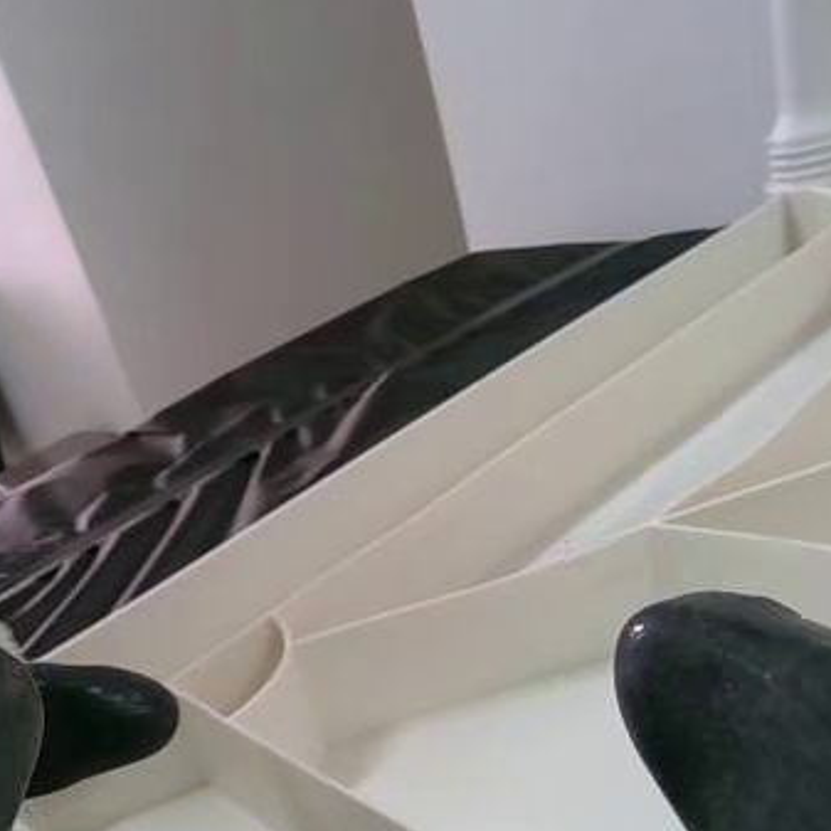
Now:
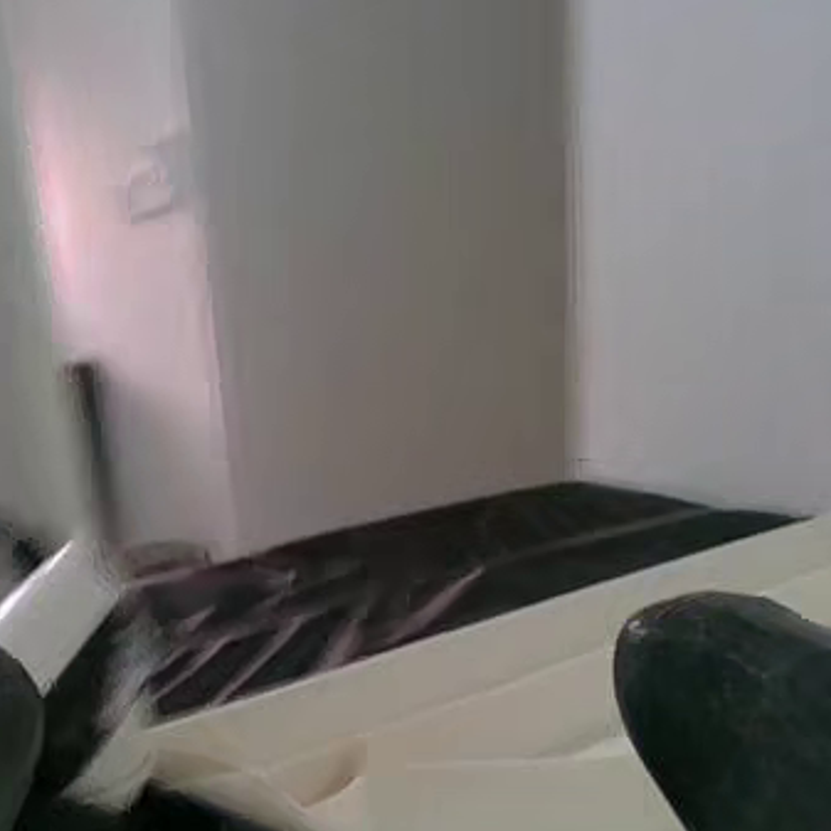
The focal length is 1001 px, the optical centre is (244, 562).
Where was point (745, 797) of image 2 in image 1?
on the gripper
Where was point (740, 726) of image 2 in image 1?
on the gripper
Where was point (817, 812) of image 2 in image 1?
on the gripper
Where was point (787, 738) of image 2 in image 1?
on the gripper
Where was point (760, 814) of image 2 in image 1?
on the gripper
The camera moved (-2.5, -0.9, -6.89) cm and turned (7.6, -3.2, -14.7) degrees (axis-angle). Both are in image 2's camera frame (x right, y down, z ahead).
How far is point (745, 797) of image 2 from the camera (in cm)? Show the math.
Match in image 1: it moves with the camera, so can't triangulate
Estimated depth ≈ 7.8 cm
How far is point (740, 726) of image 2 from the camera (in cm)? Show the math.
Match in image 1: it moves with the camera, so can't triangulate
Estimated depth ≈ 7.9 cm
